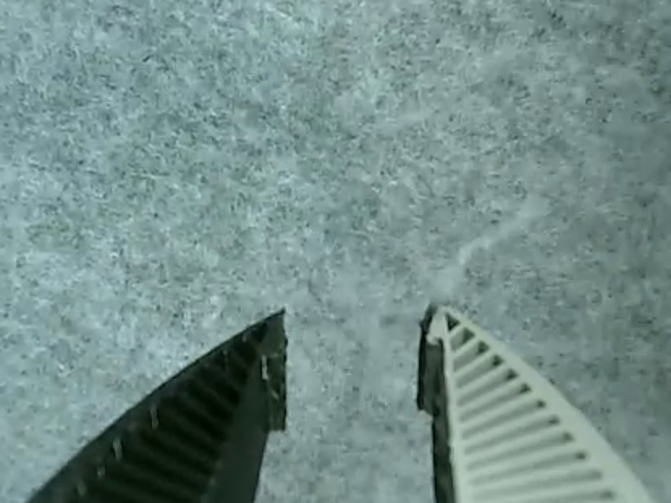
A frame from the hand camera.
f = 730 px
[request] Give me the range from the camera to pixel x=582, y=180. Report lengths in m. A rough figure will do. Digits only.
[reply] 0.16
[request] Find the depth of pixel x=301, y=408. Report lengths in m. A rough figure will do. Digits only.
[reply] 0.16
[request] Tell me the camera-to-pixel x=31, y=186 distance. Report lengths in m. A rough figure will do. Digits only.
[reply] 0.16
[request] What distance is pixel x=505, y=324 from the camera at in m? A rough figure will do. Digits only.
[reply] 0.16
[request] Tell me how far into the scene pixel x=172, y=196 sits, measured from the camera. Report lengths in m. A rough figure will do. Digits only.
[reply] 0.16
